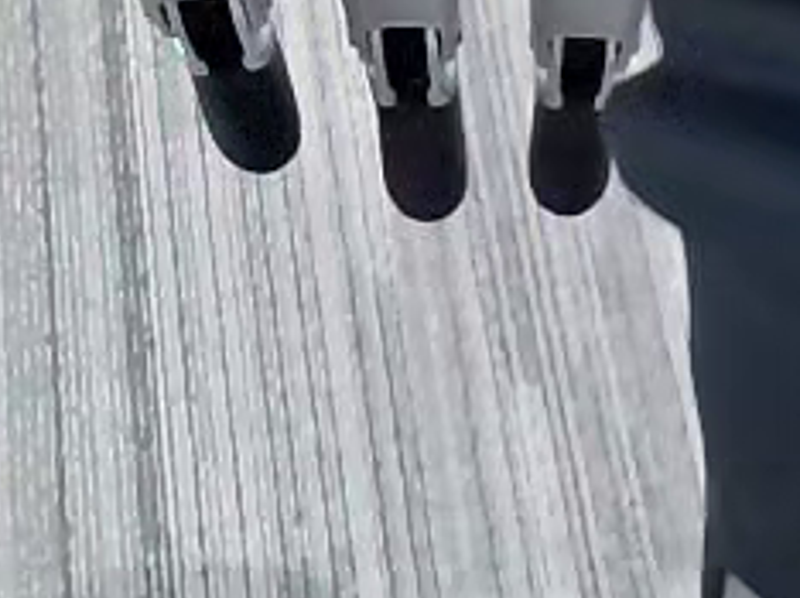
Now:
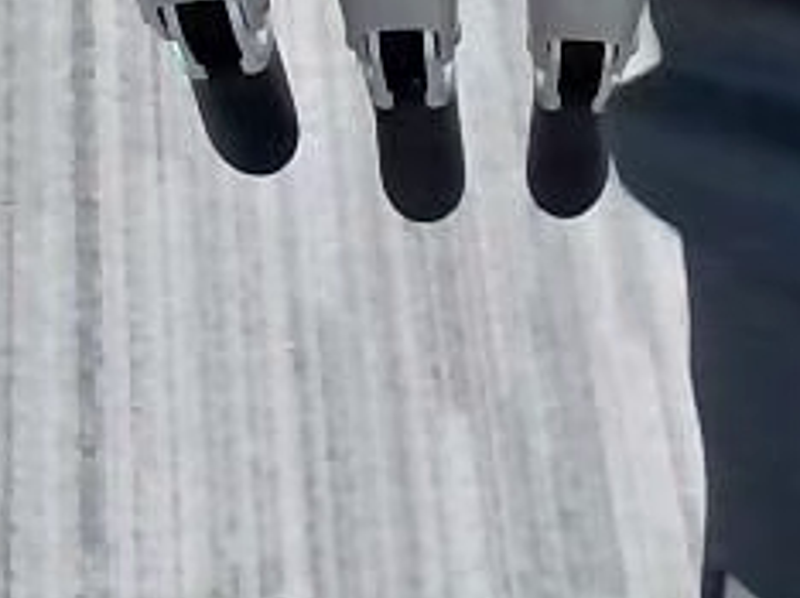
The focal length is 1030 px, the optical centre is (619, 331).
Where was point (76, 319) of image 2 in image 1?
[122, 301]
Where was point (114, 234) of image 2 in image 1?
[158, 208]
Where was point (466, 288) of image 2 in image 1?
[530, 252]
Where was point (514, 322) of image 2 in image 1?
[586, 285]
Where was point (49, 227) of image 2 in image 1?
[89, 203]
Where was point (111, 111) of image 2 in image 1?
[147, 76]
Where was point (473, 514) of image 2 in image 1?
[554, 492]
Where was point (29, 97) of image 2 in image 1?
[59, 65]
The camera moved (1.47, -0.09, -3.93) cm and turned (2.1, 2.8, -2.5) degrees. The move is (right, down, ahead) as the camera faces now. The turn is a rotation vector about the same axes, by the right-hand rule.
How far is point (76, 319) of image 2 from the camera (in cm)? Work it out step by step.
Same point in image 1: (122, 301)
Lens distortion: small
Corrected for the turn = (122, 301) rotated by (-2.1, -2.8, 2.5) degrees = (60, 315)
Shift in x = 60 - 76 = -16 px
Pixels from centre = 60 - 619 = -559 px
Depth = (focal length * move right - pixels from centre * move ahead) / shift = (1030 * 1.47 - (-559) * (-3.93)) / (-16) = (1514.1 - 2196.87) / (-16) = -682.77 / (-16) = 42.7 cm
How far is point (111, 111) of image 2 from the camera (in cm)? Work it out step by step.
Same point in image 1: (147, 76)
Lens distortion: small
Corrected for the turn = (147, 76) rotated by (-2.1, -2.8, 2.5) degrees = (100, 89)
Shift in y = 89 - 111 = -22 px
Pixels from centre = 89 - 331 = -242 px
Depth = (focal length * move down - pixels from centre * move ahead) / shift = (1030 * (-0.09) - (-242) * (-3.93)) / (-22) = (-92.7 - 951.06) / (-22) = -1043.76 / (-22) = 47.4 cm
